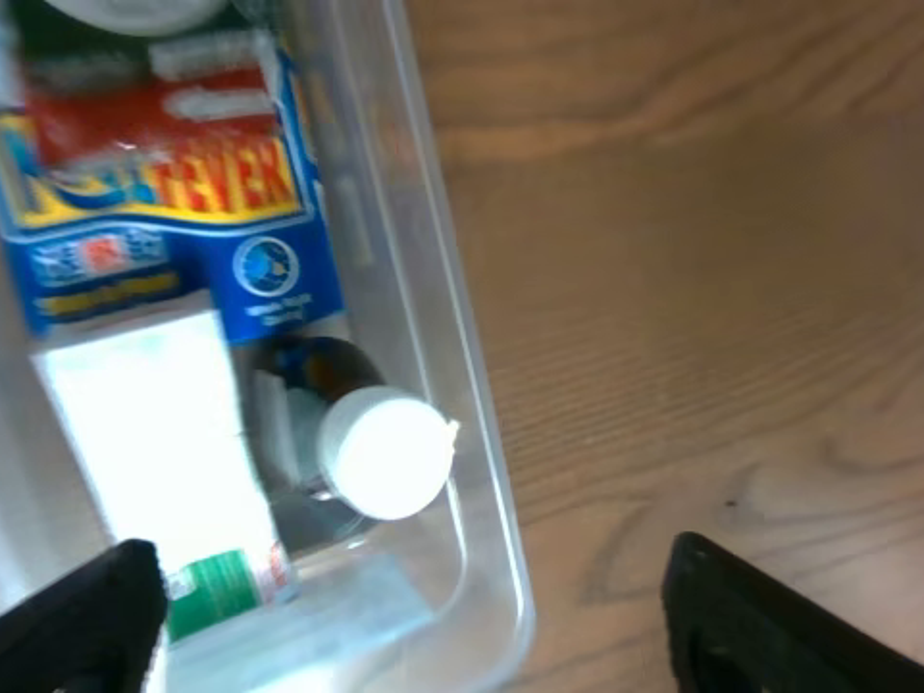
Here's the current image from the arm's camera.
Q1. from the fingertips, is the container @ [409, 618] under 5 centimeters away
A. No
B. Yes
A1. A.

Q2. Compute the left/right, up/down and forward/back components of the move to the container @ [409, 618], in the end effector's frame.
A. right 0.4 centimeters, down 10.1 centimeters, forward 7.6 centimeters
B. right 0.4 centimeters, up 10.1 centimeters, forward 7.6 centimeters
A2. A.

